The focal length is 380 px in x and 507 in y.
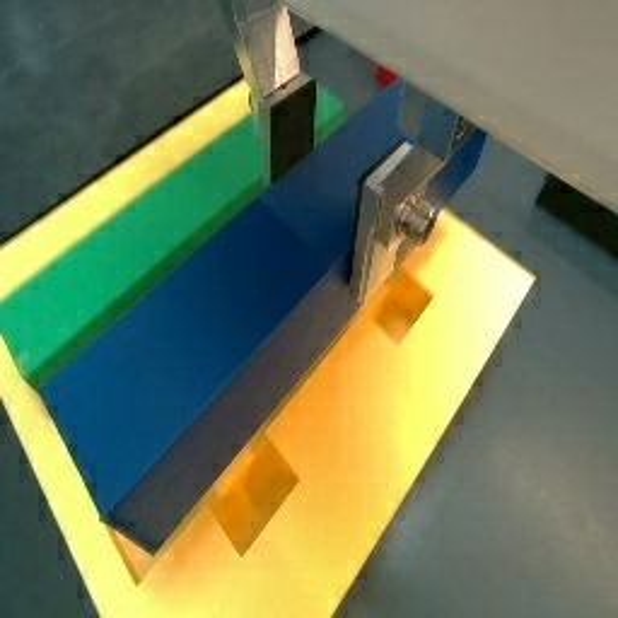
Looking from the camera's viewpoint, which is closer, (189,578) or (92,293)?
(189,578)

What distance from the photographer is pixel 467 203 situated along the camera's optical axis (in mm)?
310

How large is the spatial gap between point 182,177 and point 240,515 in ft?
0.439

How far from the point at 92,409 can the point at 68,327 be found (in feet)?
0.261

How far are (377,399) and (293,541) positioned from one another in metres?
0.060

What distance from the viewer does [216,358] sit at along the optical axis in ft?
0.348

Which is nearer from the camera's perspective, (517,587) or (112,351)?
(112,351)

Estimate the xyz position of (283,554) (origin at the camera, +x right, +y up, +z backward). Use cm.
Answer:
(-0.7, -7.1, -14.7)

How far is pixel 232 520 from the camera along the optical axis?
0.596 ft

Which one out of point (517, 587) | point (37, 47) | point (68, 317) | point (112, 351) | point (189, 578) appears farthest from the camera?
point (37, 47)

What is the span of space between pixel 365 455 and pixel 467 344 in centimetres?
7.0

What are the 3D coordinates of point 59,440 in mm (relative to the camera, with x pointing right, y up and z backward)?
(-109, -43, -168)

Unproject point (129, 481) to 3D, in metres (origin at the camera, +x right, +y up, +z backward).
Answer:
(-0.041, -0.031, -0.090)

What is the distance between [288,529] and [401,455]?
0.177 feet

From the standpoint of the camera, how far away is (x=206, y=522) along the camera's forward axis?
0.152 meters

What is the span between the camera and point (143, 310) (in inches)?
4.42

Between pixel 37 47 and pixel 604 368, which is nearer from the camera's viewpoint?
pixel 604 368

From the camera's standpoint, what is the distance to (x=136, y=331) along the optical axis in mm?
109

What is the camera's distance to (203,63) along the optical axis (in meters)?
0.355

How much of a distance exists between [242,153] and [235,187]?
2.1 cm

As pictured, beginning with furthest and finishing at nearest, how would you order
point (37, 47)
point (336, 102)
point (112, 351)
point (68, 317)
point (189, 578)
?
point (37, 47)
point (336, 102)
point (68, 317)
point (189, 578)
point (112, 351)

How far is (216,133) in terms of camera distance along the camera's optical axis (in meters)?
0.261

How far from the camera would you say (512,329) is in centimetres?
25.7
